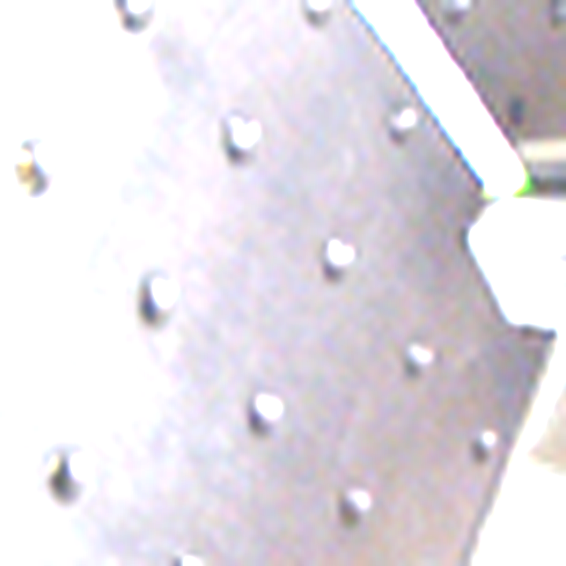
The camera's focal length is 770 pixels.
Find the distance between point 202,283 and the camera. About 0.125 metres.
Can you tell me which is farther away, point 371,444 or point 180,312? Point 371,444.
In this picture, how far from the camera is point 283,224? About 0.133 metres.
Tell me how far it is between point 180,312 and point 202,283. About 0.005 metres.
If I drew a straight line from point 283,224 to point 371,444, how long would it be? About 0.037 metres.
